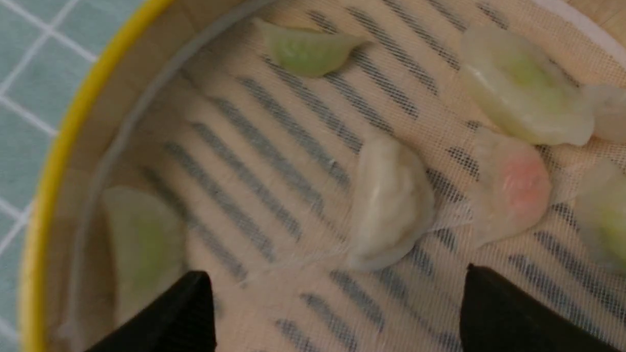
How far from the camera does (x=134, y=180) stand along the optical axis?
19.3 centimetres

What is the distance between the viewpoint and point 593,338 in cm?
8.6

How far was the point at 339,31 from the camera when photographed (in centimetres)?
20.3

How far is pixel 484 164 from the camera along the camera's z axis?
0.194 meters

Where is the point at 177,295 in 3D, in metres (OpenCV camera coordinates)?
(-0.028, 0.025, 0.096)

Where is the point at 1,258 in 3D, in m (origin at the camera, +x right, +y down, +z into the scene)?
(-0.124, 0.033, 0.185)

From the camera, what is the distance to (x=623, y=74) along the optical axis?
18.7 cm

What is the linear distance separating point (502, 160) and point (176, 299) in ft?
0.483

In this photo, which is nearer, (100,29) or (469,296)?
(469,296)

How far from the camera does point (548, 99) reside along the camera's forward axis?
0.190 m

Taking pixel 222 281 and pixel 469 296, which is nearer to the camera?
pixel 469 296

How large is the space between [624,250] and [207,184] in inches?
6.58

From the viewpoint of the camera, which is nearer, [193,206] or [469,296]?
[469,296]

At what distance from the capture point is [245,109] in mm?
199

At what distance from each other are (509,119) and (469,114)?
0.051ft

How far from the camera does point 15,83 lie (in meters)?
0.200

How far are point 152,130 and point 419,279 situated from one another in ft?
0.416

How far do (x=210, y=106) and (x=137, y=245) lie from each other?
2.52 inches

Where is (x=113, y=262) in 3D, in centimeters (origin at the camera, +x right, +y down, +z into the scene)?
(-7.9, 3.4, 18.4)

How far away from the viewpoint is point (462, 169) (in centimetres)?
19.3
